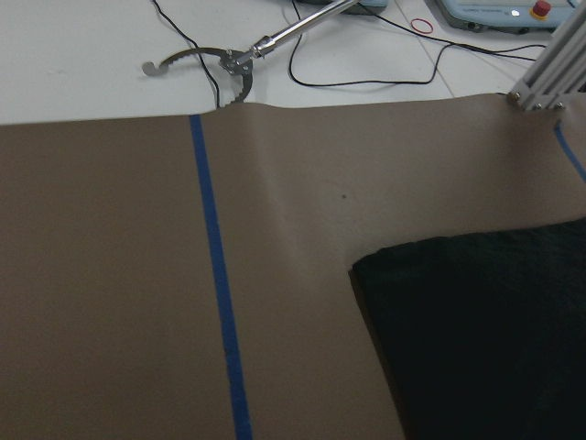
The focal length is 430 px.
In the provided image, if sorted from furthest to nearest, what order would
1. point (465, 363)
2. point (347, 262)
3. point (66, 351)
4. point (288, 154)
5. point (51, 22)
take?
point (51, 22) → point (288, 154) → point (347, 262) → point (465, 363) → point (66, 351)

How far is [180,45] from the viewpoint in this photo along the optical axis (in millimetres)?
620

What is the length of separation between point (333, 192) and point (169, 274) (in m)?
0.160

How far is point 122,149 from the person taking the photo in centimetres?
37.4

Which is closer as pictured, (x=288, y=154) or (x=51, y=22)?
(x=288, y=154)

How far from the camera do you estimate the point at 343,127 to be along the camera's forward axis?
0.433 m

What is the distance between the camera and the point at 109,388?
10.74 inches

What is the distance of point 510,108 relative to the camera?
0.493 metres

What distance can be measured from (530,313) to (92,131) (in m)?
0.406

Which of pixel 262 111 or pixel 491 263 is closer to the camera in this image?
pixel 491 263

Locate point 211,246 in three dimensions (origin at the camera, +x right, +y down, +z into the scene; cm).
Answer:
(-6.5, 1.9, 33.8)

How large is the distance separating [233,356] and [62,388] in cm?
10.9

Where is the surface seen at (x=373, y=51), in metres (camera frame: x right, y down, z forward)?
(0.129, -0.277, 0.692)

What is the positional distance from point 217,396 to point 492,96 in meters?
0.442

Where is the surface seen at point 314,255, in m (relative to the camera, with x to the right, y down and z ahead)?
(0.017, 0.027, 0.349)

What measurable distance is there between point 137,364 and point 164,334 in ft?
0.083

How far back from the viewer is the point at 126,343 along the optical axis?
0.289 m

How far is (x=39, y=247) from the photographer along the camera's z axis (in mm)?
315

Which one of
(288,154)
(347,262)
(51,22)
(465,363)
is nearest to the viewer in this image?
(465,363)

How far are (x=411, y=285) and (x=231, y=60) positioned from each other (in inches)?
15.92

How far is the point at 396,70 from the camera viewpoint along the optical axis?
2.219ft

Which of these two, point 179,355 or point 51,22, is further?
point 51,22

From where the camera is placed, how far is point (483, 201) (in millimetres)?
411
